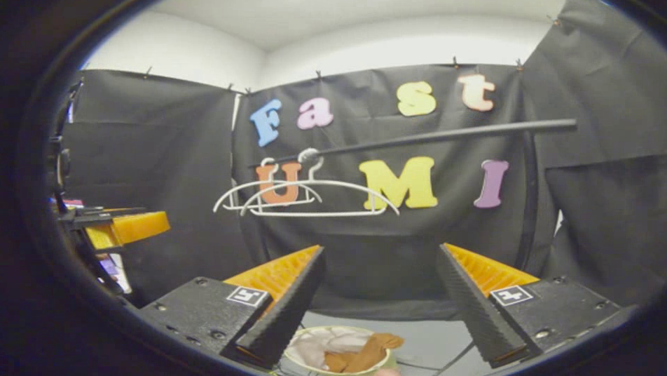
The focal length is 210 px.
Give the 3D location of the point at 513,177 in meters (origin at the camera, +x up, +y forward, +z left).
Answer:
(0.054, 0.717, -0.828)

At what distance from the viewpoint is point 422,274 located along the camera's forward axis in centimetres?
98.0

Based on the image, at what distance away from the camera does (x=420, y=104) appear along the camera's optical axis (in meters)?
0.855

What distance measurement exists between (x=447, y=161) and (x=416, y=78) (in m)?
0.490

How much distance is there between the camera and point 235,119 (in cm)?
102.9

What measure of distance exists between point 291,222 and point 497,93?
1.362 m

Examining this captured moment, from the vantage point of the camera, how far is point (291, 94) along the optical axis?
3.361ft

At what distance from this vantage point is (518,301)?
47 millimetres

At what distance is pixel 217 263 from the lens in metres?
1.062

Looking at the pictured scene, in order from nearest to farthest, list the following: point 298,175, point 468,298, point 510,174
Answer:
point 468,298 < point 510,174 < point 298,175

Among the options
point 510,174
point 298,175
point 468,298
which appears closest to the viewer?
point 468,298

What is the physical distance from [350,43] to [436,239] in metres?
1.389

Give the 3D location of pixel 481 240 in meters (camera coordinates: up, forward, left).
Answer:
(-0.301, 0.820, -0.708)

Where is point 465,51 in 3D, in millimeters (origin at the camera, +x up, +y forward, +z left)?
(923, 779, -699)

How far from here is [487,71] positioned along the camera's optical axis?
2.257ft

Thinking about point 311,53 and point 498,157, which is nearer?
point 498,157

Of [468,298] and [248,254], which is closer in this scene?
[468,298]

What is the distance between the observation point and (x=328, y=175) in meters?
1.072

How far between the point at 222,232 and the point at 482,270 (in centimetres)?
125.2

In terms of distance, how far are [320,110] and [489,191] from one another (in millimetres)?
935

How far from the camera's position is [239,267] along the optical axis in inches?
43.51

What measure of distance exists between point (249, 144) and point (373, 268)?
3.359 feet
